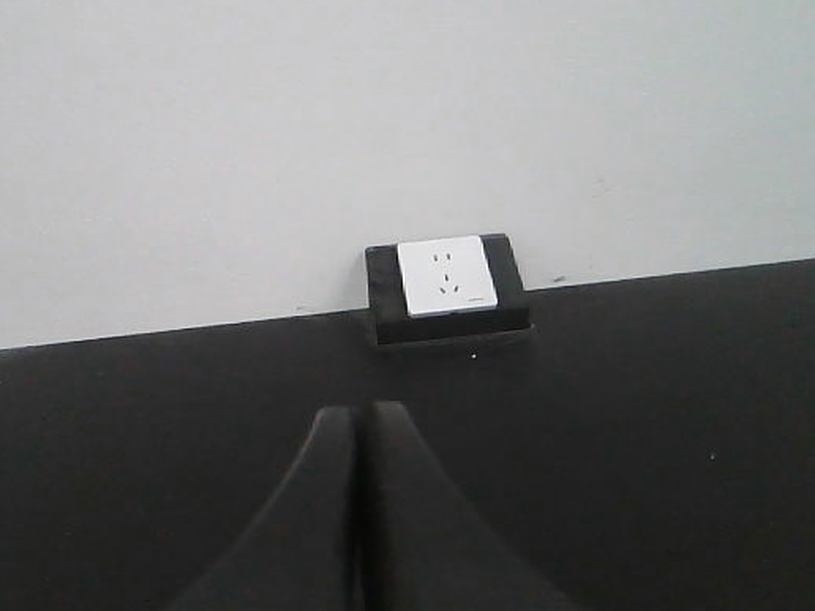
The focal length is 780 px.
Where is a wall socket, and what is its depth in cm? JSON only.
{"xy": [446, 272], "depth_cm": 76.3}
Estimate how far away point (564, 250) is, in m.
0.822
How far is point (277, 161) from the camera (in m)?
0.757
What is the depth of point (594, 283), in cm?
83.7
